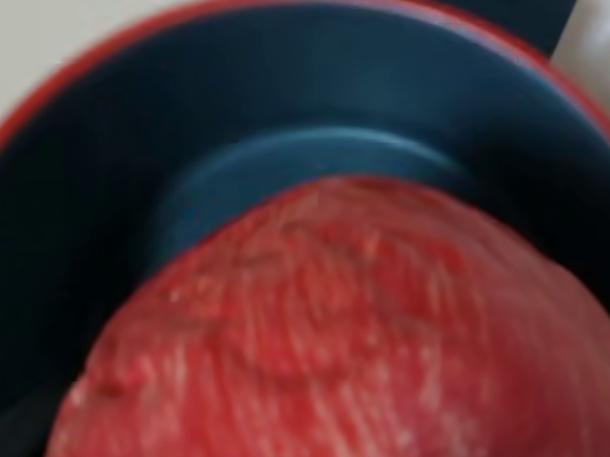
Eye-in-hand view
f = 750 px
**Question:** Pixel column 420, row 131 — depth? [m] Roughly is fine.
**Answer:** Roughly 0.21 m

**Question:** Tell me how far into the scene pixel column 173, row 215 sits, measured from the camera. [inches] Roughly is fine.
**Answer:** Roughly 8 in

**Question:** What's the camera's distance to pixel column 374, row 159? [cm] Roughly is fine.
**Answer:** Roughly 21 cm

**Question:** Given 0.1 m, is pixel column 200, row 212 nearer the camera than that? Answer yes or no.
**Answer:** No

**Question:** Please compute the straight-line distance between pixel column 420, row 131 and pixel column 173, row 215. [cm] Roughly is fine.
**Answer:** Roughly 7 cm

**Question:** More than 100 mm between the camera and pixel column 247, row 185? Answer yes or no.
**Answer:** Yes

